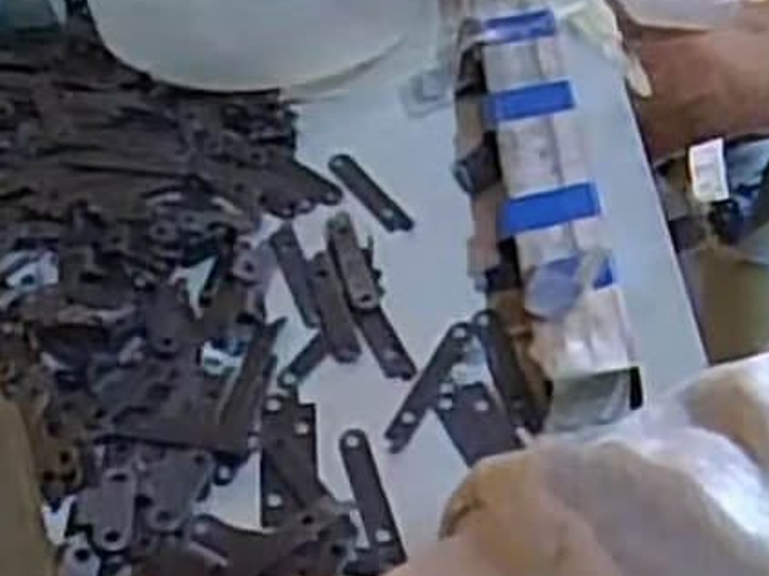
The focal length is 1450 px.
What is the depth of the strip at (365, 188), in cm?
51.9
